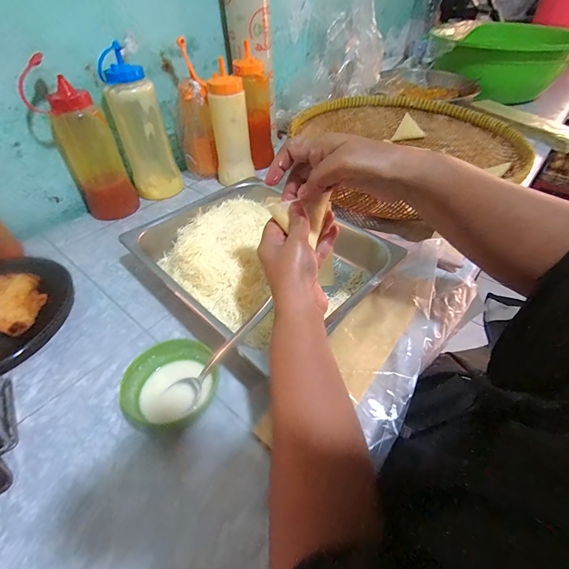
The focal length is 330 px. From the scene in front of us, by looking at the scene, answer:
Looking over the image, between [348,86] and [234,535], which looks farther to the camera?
[348,86]

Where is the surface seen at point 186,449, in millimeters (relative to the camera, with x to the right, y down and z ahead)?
(-95, 159, 326)

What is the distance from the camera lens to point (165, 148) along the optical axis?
0.618 metres

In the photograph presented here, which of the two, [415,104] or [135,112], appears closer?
[135,112]

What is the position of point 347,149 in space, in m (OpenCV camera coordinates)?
(0.052, -0.113, 0.273)

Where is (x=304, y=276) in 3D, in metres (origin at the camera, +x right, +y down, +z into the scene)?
(0.018, -0.007, 0.307)

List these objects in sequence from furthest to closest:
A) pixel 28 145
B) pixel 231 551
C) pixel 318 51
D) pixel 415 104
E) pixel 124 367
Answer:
pixel 318 51
pixel 415 104
pixel 28 145
pixel 124 367
pixel 231 551

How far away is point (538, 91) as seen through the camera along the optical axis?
102.8cm

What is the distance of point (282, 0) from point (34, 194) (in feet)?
2.345

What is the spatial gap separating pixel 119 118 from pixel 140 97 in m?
0.053

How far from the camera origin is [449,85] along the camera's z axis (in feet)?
2.994

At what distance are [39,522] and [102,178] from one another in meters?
0.492

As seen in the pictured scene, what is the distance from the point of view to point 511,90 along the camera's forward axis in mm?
1013

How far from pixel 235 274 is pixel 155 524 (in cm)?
27.4

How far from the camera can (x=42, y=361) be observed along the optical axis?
0.397m

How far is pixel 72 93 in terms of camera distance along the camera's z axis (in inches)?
19.56

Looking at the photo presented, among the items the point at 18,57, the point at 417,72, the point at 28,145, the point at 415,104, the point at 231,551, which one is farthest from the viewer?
the point at 417,72

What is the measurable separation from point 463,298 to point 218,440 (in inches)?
14.49

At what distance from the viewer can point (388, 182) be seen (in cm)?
28.3

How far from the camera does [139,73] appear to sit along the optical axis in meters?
0.546

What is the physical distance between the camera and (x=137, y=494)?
30.0 centimetres

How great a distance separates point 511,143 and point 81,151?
76.8 cm

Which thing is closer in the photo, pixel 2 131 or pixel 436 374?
pixel 436 374
